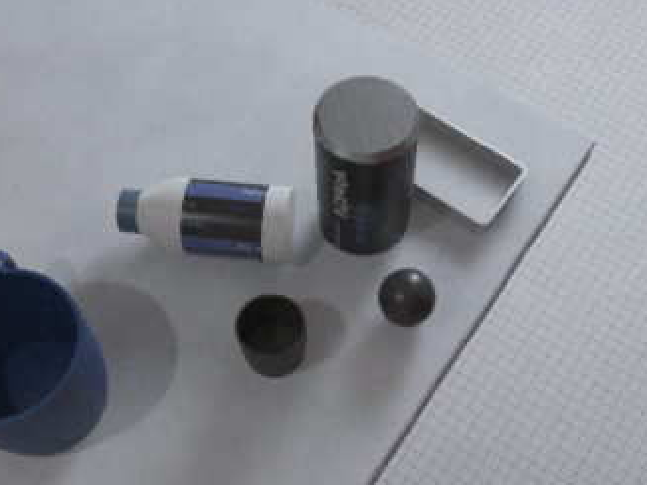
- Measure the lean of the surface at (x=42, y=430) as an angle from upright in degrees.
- ~2°
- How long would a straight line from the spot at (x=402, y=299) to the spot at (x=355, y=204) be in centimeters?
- ~6.9cm
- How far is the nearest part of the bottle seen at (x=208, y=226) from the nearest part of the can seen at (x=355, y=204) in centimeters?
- ~1.6cm
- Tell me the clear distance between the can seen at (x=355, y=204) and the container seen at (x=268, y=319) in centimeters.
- ~6.5cm
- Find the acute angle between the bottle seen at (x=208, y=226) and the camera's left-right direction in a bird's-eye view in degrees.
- ~7°
